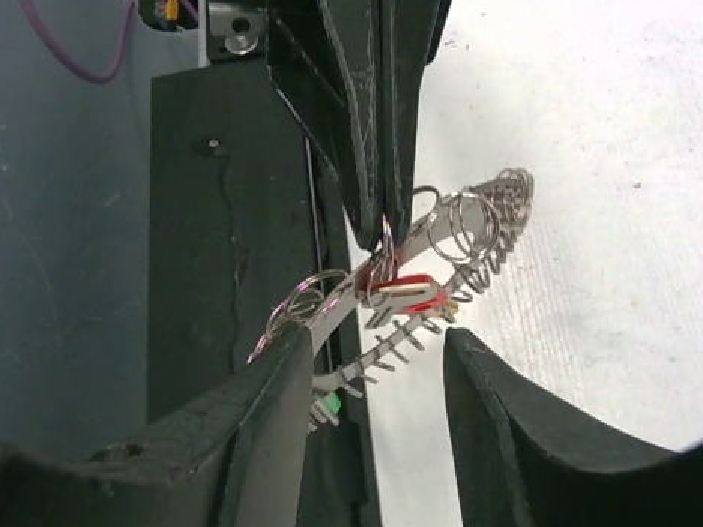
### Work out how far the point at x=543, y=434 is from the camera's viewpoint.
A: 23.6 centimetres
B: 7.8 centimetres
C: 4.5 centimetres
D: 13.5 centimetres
B

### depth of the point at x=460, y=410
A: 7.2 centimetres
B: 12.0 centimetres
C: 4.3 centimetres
B

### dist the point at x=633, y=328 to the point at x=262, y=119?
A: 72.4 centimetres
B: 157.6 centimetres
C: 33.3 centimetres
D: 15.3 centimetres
C

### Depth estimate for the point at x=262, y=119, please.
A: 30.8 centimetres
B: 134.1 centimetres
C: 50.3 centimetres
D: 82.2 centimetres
C

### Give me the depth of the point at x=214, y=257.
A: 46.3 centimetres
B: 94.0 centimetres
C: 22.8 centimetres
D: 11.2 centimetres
A

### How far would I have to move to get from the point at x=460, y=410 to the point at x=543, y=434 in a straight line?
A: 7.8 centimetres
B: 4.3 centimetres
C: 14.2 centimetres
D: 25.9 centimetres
B

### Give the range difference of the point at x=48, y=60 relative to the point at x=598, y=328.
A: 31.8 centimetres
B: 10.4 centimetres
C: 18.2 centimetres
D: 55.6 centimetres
C

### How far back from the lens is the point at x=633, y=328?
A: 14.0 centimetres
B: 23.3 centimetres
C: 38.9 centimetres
C

